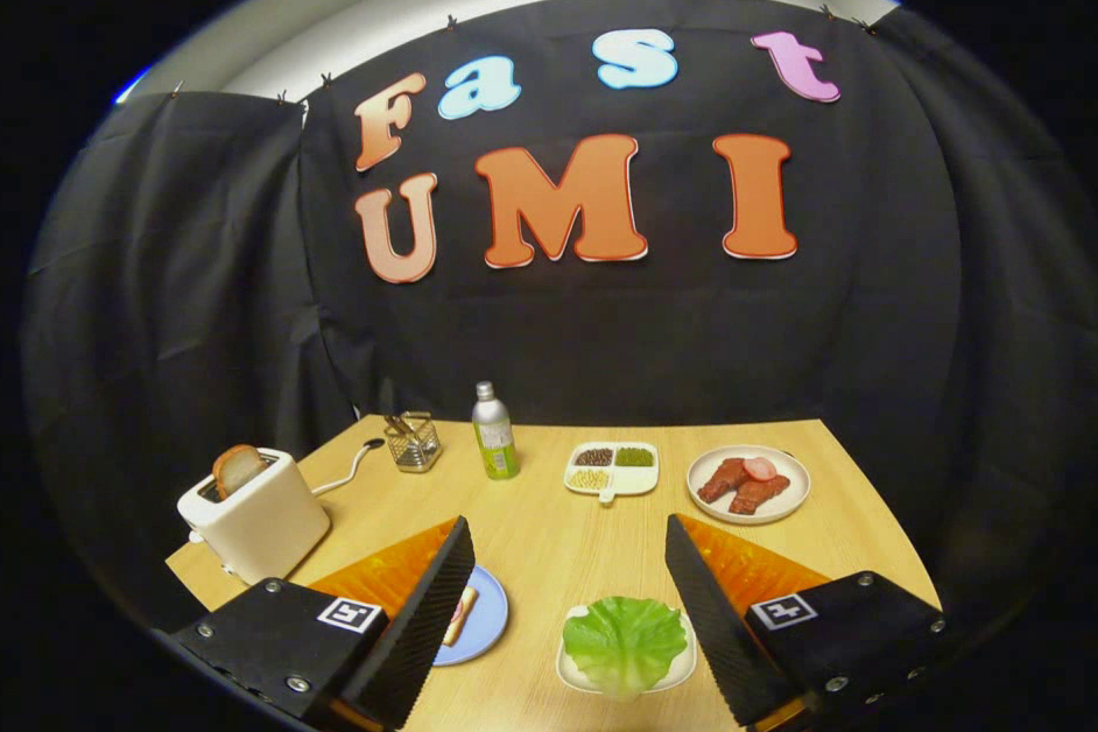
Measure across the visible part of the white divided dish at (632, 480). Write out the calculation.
Physical size ≈ 16.0 cm
Opposite edges: (564, 473), (659, 473)
Size in the image = 659 - 564 = 95 px
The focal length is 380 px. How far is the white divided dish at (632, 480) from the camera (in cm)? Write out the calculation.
Depth = focal length * physical size / size in the image = 380 * 16.0 / 95 = 64.0 cm
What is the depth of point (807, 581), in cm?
7.9
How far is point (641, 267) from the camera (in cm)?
76.2
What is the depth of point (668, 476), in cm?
60.6
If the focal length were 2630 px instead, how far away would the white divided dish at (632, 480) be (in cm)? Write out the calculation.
Depth = focal length * physical size / size in the image = 2630 * 16.0 / 95 = 442.9 cm
